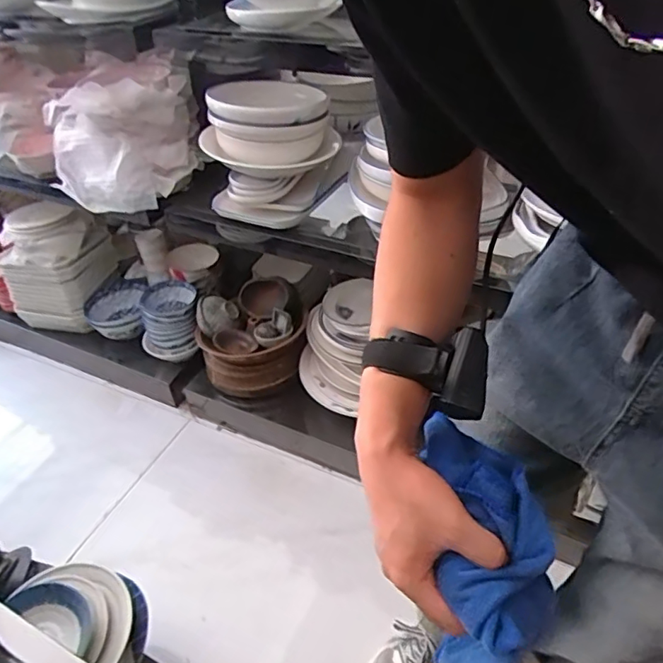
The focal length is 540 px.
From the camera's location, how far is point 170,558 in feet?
4.093

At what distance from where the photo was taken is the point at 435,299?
434 mm

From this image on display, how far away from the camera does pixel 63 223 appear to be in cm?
173.1

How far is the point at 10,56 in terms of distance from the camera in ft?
5.077

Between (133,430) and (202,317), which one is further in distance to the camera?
(133,430)

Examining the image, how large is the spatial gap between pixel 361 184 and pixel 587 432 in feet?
2.251

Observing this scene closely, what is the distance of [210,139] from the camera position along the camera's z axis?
113.4cm

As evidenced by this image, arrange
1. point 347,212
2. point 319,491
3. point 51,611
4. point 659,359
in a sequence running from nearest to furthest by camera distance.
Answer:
point 659,359 → point 51,611 → point 319,491 → point 347,212

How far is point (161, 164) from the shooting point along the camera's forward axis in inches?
46.54

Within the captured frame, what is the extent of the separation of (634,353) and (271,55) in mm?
1469

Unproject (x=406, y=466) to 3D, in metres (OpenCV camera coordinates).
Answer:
(0.053, 0.096, 0.385)

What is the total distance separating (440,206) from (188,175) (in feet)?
3.231

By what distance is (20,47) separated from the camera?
5.218 ft

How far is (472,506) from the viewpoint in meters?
0.395

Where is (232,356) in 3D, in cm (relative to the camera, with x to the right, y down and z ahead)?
(-25.8, 6.5, 140.5)

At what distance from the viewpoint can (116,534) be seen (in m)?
1.288

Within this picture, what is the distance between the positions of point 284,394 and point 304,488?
0.837ft

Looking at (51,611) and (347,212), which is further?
(347,212)

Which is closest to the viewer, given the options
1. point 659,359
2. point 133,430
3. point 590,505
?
point 659,359

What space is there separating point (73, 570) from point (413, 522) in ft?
2.863

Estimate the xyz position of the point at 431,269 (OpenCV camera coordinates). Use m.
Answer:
(0.080, -0.049, 0.430)

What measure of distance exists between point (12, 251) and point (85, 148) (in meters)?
0.549

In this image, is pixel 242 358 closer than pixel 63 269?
Yes
